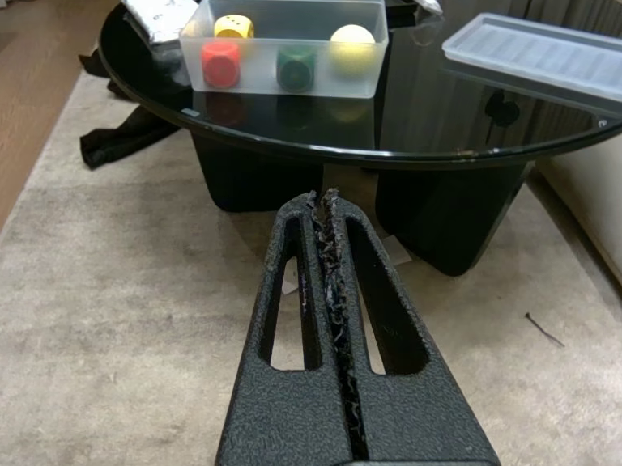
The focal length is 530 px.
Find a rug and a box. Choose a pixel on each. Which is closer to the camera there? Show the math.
Rug: pixel (74, 394), depth ≈ 82.9 cm
Box: pixel (283, 62), depth ≈ 65.7 cm
Compare the depths: 65.7 < 82.9
Closer to the camera: box
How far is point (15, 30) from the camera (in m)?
2.06
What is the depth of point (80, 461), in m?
0.75
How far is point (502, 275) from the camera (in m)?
1.00
